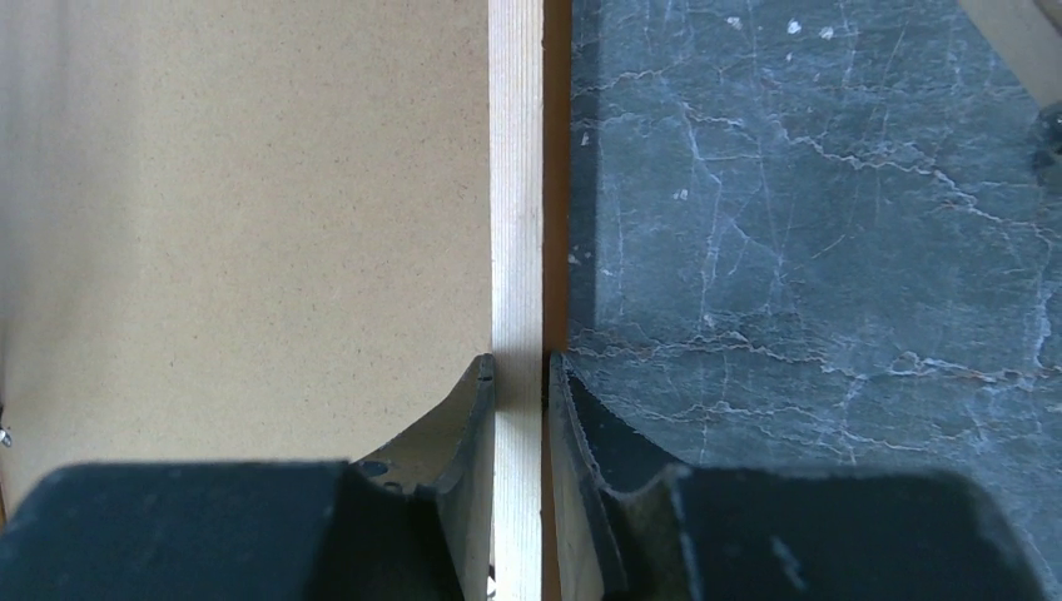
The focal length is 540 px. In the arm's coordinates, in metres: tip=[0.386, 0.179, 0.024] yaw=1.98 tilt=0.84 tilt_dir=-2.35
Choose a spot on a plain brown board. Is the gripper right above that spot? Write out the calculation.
Plain brown board: pixel (244, 244)
Going straight down, the gripper lands at: (524, 364)
Gap right in the image ~ -0.108 m
Gap up in the image ~ 0.033 m
Image right, in the arm's axes = (cos(yaw), sin(yaw)) = (cos(1.98), sin(1.98)) = (-0.398, 0.917)
Image up, in the arm's axes = (-sin(yaw), cos(yaw)) = (-0.917, -0.398)
Move = gap right * image right + gap up * image up = -0.108 * (-0.398, 0.917) + 0.033 * (-0.917, -0.398) = (0.013, -0.112) m
New position = tip + move = (0.386, 0.179) + (0.013, -0.112) = (0.399, 0.067) m
Length of the move = sqrt(0.013**2 + (-0.112)**2) = 0.113 m
Lined up (within 0.02 m)? 0.113 >= 0.02, so no
